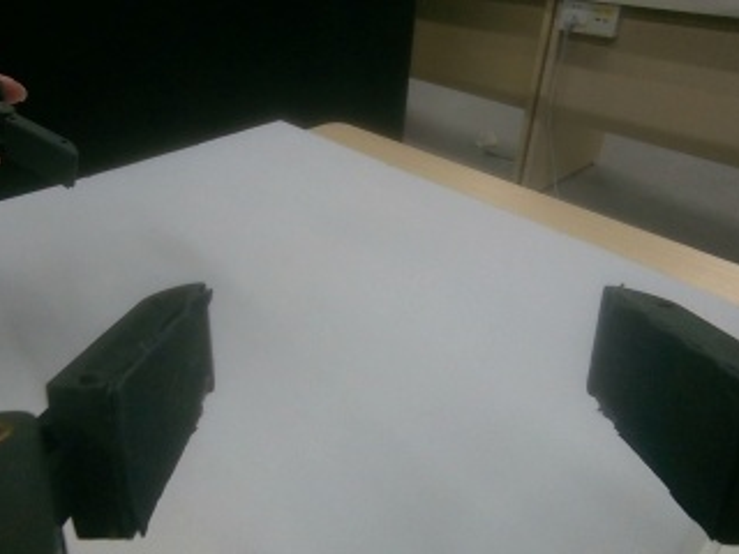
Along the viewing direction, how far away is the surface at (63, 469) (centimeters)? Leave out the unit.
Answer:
6.4
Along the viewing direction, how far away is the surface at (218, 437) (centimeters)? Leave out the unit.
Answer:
25.9
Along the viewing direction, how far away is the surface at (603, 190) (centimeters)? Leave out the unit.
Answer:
193.0
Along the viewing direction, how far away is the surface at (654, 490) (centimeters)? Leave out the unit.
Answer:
23.9
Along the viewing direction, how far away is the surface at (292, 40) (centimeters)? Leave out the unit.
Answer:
134.7
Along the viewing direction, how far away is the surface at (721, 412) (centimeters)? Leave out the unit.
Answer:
7.0
